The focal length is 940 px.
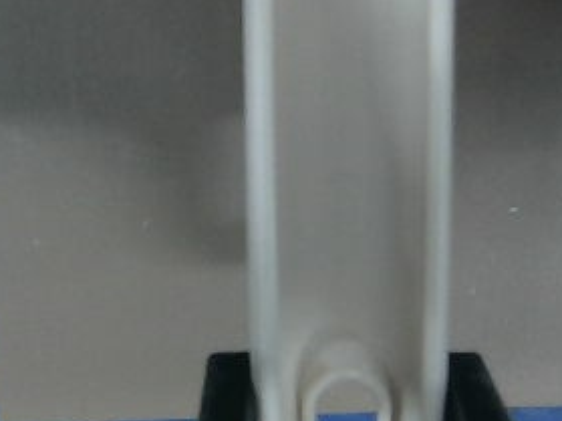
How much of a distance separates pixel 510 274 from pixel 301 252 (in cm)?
9.6

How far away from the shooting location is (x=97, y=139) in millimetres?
217

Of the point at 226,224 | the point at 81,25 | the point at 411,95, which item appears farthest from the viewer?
the point at 226,224

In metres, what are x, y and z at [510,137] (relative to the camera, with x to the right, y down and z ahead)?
(0.053, -0.017, 0.216)

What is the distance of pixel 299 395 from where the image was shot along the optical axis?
0.15m

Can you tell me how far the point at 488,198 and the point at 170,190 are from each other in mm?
75

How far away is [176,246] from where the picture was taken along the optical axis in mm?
229

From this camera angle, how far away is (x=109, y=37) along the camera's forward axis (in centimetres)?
20.6

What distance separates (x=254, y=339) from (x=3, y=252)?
10.7cm

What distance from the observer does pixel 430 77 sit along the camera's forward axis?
0.14 m

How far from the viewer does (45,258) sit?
23.1cm

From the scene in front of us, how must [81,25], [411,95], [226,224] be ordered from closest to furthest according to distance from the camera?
[411,95]
[81,25]
[226,224]

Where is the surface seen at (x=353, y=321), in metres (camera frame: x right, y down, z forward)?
(0.012, 0.018, 0.155)

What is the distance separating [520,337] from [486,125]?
0.194 ft

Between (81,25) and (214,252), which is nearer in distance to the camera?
(81,25)

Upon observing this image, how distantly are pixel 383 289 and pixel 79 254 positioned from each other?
0.333ft

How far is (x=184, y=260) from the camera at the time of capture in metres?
0.23

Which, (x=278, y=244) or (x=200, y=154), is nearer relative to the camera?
(x=278, y=244)

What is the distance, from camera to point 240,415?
132 mm

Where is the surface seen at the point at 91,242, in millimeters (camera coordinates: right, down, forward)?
(-46, 8, 229)

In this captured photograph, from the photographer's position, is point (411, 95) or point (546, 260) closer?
point (411, 95)

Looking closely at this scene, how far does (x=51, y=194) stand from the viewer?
0.22 meters
